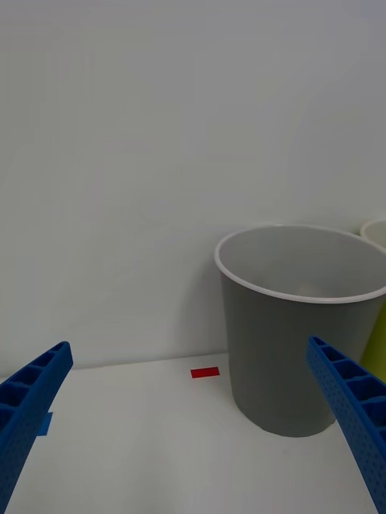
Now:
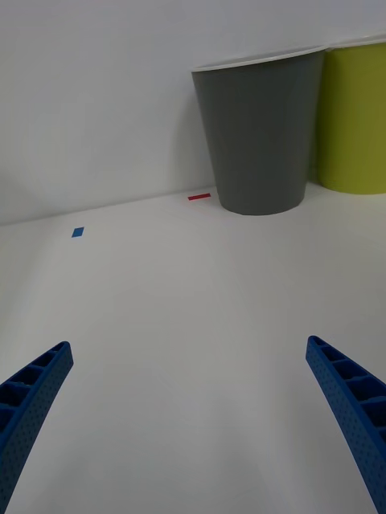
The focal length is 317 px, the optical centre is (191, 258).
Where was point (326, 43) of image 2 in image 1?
[368, 220]
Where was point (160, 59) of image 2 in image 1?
[176, 222]
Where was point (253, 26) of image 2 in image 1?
[291, 198]
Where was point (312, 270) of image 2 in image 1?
out of view
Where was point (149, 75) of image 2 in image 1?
[160, 237]
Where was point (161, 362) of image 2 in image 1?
out of view
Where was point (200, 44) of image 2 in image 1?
[227, 211]
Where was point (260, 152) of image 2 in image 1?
[299, 381]
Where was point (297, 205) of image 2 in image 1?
[331, 421]
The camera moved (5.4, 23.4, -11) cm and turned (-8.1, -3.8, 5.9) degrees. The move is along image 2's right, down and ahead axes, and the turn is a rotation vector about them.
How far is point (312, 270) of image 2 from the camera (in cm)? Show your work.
In image 1: out of view, so can't triangulate
Estimated depth ≈ 39.3 cm
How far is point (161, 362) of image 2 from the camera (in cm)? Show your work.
In image 1: out of view, so can't triangulate
Estimated depth ≈ 30.8 cm
